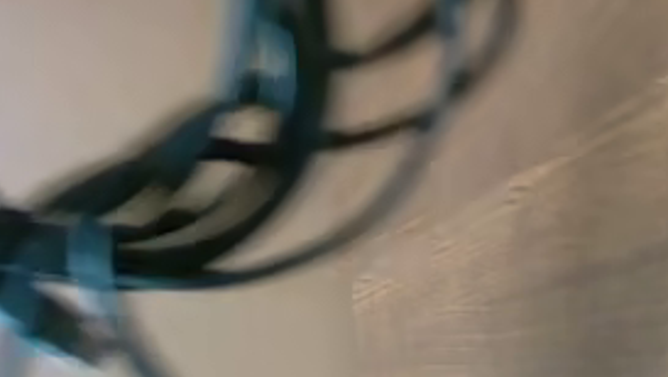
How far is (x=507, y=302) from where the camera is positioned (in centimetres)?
51.4

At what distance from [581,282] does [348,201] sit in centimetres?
56.0

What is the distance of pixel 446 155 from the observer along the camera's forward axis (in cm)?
63.0

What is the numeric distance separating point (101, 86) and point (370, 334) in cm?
42.2

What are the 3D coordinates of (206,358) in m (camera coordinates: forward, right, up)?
(0.925, -0.136, -0.189)

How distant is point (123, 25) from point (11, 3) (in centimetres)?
11.6

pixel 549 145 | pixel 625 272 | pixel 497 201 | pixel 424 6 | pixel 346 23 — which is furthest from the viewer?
pixel 346 23

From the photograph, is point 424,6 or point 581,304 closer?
point 581,304

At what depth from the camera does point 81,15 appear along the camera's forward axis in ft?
3.28

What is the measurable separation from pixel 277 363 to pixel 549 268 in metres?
0.54

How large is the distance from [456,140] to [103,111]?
0.51 m

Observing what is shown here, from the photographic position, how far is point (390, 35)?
0.79 m

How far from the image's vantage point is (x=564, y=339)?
436 mm

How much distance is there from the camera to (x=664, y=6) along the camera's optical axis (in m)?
0.34

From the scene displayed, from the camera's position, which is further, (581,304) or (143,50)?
(143,50)

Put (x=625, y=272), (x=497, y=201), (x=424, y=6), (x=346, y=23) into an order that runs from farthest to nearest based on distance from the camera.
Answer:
(x=346, y=23), (x=424, y=6), (x=497, y=201), (x=625, y=272)

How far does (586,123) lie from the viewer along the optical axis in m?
0.41

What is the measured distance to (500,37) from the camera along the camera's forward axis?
0.52 metres

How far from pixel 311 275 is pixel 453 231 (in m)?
0.39

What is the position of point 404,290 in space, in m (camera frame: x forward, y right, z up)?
(0.747, 0.068, -0.095)

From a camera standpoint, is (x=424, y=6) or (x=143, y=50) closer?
(x=424, y=6)

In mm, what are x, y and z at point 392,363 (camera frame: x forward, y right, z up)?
(787, 59, -173)

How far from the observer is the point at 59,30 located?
3.251 ft
